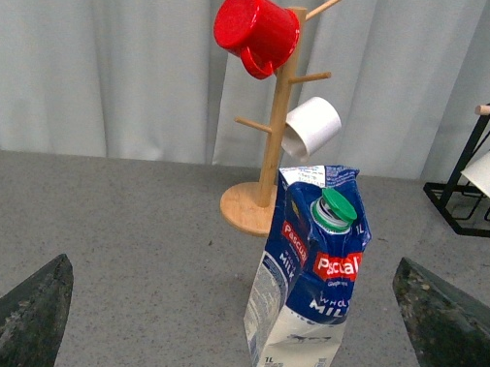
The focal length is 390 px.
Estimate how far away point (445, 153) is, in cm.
70.5
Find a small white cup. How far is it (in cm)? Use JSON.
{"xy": [313, 122], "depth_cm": 51.2}
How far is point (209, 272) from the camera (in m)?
0.485
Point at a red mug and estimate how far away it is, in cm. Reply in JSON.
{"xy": [257, 30], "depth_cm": 39.3}
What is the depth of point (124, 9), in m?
0.586
